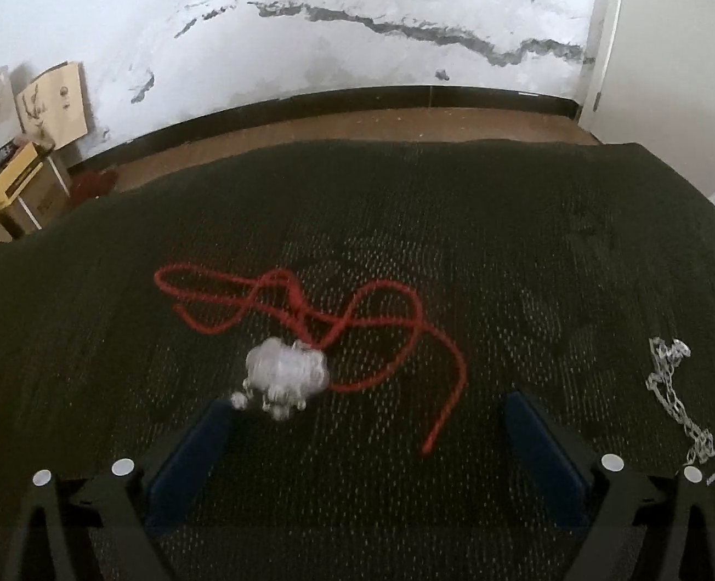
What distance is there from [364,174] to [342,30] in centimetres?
120.3

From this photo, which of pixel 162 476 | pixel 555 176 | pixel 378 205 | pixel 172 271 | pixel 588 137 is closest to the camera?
pixel 162 476

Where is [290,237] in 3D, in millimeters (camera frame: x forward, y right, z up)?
(167, -34, 27)

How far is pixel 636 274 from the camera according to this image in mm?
146

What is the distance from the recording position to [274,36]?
963mm

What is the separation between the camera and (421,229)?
168 millimetres

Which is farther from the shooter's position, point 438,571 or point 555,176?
point 555,176

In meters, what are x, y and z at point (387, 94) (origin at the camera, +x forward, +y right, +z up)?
(1.221, 0.122, 0.811)

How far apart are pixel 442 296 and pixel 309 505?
3.87 inches

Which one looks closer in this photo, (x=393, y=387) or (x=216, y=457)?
(x=216, y=457)

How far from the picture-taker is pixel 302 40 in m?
0.997

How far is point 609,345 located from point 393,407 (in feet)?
0.344

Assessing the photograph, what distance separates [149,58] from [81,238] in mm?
1261

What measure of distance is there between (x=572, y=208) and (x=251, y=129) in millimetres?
1339

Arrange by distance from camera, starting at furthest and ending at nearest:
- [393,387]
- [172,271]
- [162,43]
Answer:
[162,43]
[172,271]
[393,387]

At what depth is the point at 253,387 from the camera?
11.7 centimetres

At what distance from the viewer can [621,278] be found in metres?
0.145

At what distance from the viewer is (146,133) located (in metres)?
1.127

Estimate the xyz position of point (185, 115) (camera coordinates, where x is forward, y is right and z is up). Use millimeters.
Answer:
(1126, -712, 725)

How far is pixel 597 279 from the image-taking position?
0.145m

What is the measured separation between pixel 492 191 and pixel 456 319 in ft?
0.327

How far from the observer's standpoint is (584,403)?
10.8 centimetres

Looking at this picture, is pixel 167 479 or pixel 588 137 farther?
pixel 588 137
